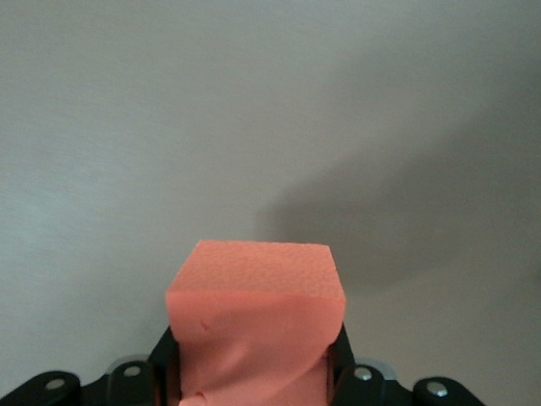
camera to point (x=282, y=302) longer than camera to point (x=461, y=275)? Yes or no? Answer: no
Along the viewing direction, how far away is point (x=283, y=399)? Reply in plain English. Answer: Around 13 centimeters.
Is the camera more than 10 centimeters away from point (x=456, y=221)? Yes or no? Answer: yes
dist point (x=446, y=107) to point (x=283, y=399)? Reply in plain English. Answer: It comes to 18 centimeters.
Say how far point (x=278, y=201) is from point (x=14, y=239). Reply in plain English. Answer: About 16 centimeters, straight-line.
